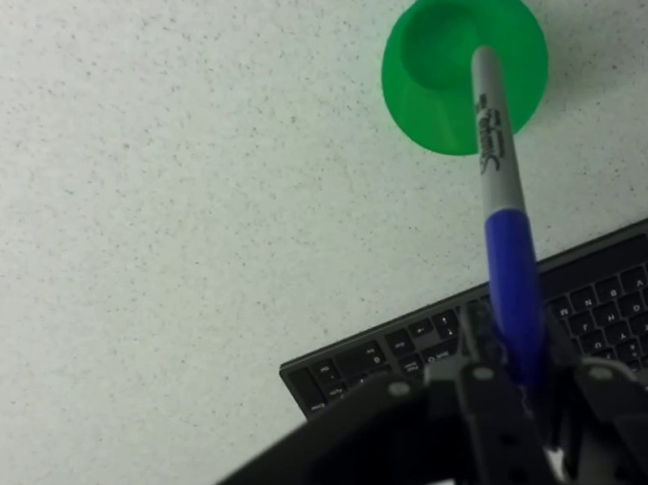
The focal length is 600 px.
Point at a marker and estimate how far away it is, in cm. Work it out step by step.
Position in the image: (509, 235)
Edge pixels: (486, 220), (525, 214)
Size in pixels = sqrt((525 - 486)**2 + (220 - 214)**2) = 39 px
True size ~ 1.1 cm
Distance from the camera = focal length * true size / size in pixels = 600 * 1.1 / 39 = 16.9 cm
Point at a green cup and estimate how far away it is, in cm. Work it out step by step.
Position in the image: (466, 16)
Edge pixels: (387, 104), (540, 29)
Size in pixels = sqrt((540 - 387)**2 + (104 - 29)**2) = 170 px
True size ~ 7.9 cm
Distance from the camera = focal length * true size / size in pixels = 600 * 7.9 / 170 = 27.9 cm
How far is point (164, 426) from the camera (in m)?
0.47
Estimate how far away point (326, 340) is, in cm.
44.1
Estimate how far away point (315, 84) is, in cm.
34.9
